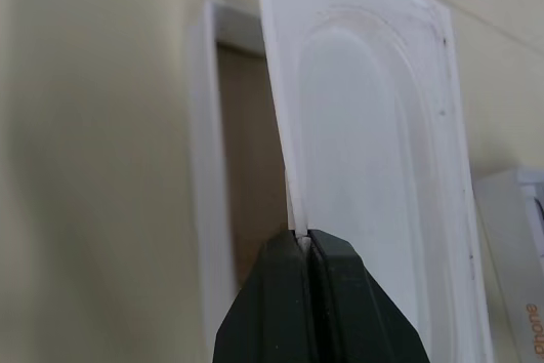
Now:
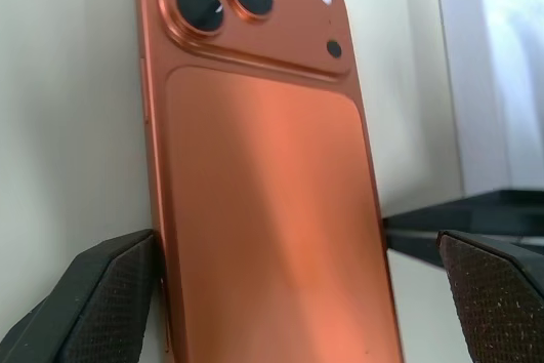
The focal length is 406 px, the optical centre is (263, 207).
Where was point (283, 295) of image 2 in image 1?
out of view
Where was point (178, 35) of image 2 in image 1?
out of view
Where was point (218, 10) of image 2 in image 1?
out of view
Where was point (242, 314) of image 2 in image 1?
out of view
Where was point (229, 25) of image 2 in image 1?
out of view
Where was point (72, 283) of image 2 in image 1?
on the gripper
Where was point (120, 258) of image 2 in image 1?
on the gripper
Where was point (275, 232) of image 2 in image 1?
out of view
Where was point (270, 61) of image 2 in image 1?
out of view
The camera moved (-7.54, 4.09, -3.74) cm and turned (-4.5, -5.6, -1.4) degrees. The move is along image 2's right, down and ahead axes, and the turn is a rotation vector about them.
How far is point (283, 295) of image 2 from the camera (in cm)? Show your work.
Match in image 1: out of view, so can't triangulate
Depth ≈ 10.0 cm
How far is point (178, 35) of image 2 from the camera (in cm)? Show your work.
Match in image 1: out of view, so can't triangulate
Depth ≈ 9.6 cm
